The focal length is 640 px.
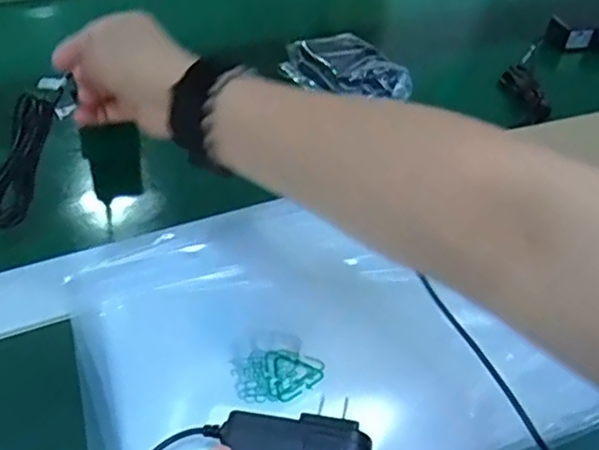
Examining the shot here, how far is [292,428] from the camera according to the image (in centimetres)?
31.7

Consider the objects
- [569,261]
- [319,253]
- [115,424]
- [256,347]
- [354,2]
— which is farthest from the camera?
[354,2]

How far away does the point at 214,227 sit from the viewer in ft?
1.482

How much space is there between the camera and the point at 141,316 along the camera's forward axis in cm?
39.1

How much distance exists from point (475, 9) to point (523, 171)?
1.099 meters

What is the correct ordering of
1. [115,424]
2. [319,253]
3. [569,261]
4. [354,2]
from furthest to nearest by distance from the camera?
1. [354,2]
2. [319,253]
3. [115,424]
4. [569,261]

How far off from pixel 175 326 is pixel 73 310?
0.066 meters

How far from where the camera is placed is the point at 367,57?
2.021 feet

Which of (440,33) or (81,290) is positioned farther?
(440,33)

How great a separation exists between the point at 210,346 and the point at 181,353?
1.7cm

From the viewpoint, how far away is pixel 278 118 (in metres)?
0.338

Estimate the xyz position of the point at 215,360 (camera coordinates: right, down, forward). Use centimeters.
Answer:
(-4.9, 7.9, 37.4)

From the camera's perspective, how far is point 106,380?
36.3 cm

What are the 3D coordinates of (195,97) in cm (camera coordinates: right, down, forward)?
(-5.9, -7.2, 36.2)

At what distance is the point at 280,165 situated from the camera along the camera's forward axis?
1.149 feet

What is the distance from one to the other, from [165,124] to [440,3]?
1.065m

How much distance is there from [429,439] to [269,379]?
9.5 cm

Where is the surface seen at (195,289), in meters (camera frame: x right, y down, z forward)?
(-0.067, 0.041, 0.408)

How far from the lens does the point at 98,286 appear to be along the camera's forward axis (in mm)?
406

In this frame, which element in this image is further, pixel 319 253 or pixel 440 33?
pixel 440 33

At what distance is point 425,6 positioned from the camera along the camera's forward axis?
132.4cm

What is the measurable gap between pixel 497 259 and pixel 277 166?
13.0 centimetres
